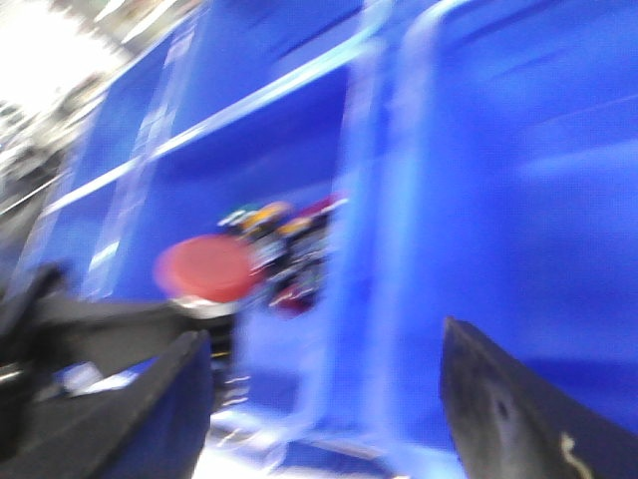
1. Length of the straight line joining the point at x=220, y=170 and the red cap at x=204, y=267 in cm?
50.8 cm.
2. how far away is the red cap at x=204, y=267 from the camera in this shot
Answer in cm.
19.7 cm.
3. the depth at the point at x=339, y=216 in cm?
35.6 cm.
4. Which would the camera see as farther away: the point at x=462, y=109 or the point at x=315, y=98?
The point at x=315, y=98.
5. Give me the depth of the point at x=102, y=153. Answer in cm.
110.6 cm.
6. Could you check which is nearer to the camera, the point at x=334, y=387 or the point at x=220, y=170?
The point at x=334, y=387.
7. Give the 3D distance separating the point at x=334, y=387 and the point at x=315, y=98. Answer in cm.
29.7 cm.
